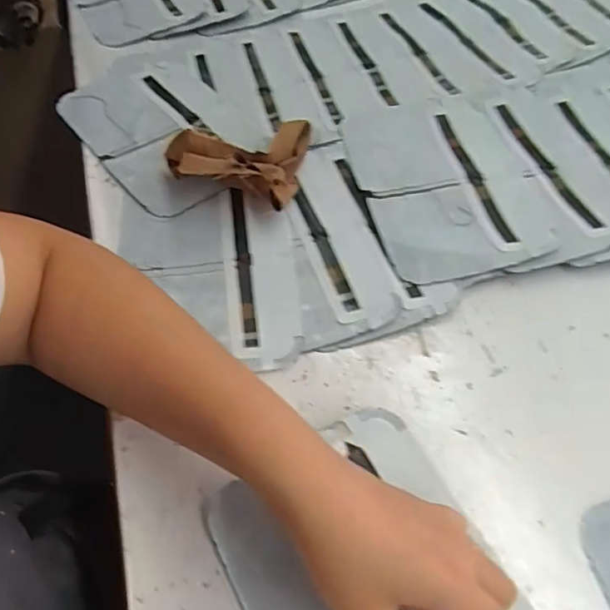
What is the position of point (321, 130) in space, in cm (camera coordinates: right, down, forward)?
(1.4, -15.9, 50.9)

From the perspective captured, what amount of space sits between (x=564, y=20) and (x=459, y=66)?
13.9 centimetres

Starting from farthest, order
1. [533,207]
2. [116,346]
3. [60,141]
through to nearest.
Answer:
[60,141] > [533,207] > [116,346]

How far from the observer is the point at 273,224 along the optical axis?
0.435 m

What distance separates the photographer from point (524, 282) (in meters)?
0.415

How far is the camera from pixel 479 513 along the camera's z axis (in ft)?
1.094

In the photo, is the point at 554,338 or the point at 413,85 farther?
the point at 413,85

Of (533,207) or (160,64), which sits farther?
(160,64)

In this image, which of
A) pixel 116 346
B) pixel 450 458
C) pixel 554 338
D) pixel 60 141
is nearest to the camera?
pixel 116 346

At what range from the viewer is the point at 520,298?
0.411 metres

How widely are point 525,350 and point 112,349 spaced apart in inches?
10.82

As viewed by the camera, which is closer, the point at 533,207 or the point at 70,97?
the point at 533,207

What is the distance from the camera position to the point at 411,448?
33.4 centimetres

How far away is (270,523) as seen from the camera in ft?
1.019

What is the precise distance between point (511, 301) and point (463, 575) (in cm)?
21.2

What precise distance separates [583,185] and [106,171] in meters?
0.395

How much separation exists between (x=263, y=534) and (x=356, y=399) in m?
0.105

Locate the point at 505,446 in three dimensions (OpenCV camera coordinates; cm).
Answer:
(12.6, 8.9, 35.5)

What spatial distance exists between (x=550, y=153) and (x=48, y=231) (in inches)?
15.91

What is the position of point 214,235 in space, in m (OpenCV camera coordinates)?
(-0.072, -0.054, 0.431)

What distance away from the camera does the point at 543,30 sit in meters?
0.585

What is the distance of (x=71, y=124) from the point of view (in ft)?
1.609

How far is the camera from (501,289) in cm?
41.5
